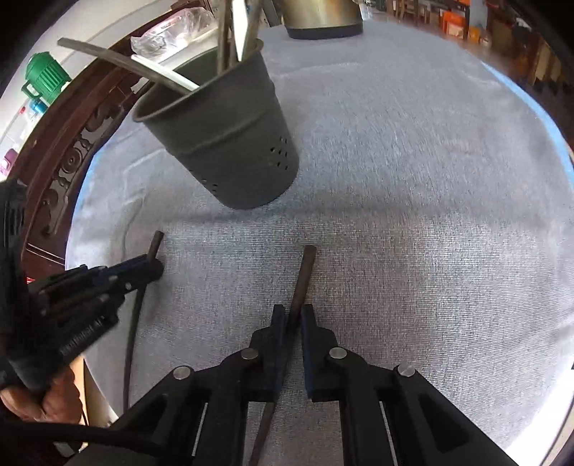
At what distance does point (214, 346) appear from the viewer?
0.451 ft

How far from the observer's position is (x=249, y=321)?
0.138 m

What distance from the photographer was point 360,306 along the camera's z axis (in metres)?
0.125

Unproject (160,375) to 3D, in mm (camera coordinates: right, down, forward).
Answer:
(-107, 102, 139)

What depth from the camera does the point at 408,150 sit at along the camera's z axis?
0.488 ft

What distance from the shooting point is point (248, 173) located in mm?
131

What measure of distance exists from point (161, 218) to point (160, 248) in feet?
0.108

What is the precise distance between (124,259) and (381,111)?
0.300 m

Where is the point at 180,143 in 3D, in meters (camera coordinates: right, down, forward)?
(-0.059, -0.059, 0.098)

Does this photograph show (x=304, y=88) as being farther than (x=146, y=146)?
No

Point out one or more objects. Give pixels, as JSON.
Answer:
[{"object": "carved dark wooden chair", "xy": [68, 157]}]

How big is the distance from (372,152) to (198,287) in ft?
0.560

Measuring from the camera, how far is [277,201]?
160 millimetres

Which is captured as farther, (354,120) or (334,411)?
(354,120)

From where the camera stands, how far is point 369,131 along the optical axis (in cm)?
16.3

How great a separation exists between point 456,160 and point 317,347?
0.598ft

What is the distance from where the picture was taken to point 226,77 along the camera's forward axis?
0.077m
